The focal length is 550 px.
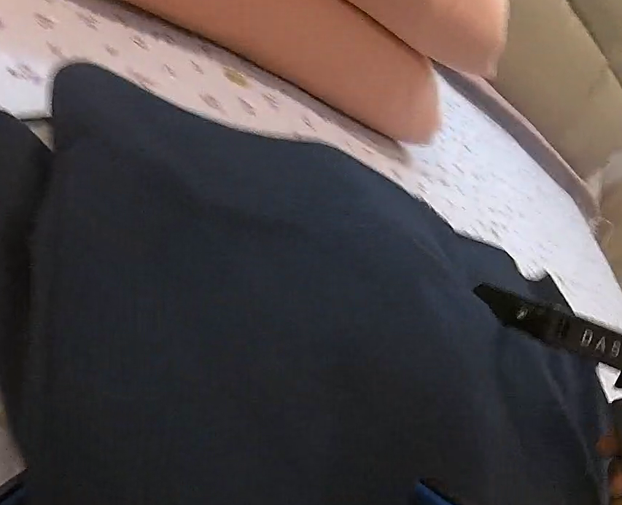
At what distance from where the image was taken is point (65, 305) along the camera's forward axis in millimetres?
127

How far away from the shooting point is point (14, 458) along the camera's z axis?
0.388ft

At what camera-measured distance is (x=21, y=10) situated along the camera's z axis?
0.245 meters

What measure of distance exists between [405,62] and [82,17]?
0.848 ft

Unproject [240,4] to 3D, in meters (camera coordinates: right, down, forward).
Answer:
(-0.043, -0.171, 0.341)

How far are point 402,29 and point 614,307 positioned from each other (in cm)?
83.4

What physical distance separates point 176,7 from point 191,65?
0.048 m

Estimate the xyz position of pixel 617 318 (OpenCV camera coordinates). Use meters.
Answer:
(0.607, 0.102, 0.949)

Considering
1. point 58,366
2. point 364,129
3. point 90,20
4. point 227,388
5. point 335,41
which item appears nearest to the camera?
point 58,366

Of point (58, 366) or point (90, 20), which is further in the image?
point (90, 20)

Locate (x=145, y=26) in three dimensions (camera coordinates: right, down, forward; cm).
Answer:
(-10.1, -15.0, 32.1)

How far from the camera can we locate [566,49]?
1.164 metres

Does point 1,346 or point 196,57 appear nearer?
point 1,346

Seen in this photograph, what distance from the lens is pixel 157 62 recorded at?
0.986 ft

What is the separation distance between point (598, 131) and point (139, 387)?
62.80 inches

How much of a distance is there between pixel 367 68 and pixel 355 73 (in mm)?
11

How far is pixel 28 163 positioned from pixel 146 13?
221mm

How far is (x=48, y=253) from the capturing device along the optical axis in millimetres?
133

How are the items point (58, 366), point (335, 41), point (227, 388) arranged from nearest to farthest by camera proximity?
1. point (58, 366)
2. point (227, 388)
3. point (335, 41)

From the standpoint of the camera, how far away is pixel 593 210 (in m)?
1.532

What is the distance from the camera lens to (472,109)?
1005 millimetres

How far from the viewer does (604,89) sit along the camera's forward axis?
1.301 m
